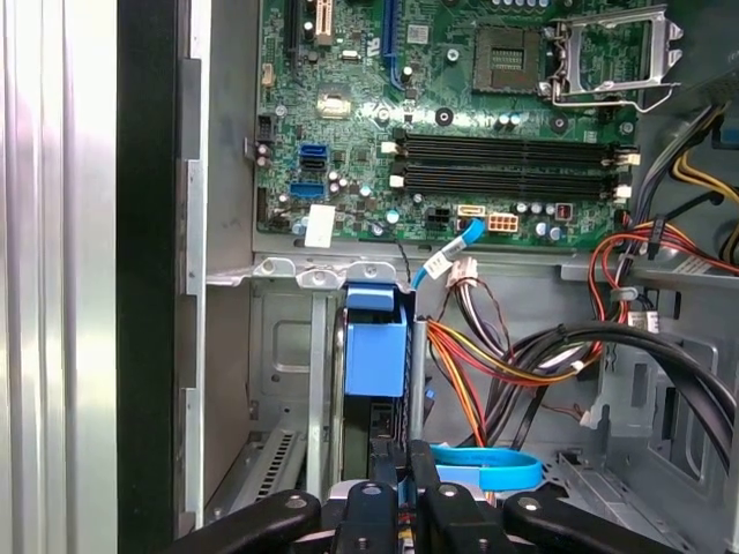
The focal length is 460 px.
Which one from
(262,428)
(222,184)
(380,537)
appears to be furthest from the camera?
(262,428)

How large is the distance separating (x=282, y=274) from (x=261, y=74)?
189 mm

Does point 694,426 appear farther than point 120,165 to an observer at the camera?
Yes

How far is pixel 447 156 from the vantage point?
11.45 inches

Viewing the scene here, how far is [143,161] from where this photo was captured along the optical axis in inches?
5.62

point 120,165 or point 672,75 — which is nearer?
point 120,165

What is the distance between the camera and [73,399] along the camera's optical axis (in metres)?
0.328

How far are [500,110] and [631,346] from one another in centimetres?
16.7

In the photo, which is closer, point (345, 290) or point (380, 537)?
point (380, 537)

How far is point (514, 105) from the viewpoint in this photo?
0.295m

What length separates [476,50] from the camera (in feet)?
0.951

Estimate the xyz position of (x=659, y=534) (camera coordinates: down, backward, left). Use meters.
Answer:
(0.135, -0.242, -0.156)

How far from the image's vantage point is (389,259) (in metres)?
0.312

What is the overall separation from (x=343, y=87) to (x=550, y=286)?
0.633 ft

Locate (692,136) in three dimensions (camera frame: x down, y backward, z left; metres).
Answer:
(-0.090, -0.278, -0.199)

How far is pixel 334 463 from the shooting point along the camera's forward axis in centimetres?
17.4

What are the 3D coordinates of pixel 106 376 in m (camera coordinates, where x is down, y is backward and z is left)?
(0.068, -0.327, 0.190)

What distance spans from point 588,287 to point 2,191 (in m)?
0.413

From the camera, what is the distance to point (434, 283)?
1.028ft

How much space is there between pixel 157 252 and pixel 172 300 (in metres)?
0.016

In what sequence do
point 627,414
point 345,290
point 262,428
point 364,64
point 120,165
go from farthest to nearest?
point 262,428, point 364,64, point 627,414, point 345,290, point 120,165

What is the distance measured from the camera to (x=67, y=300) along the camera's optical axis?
1.056 ft

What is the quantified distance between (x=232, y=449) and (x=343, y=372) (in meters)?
0.134
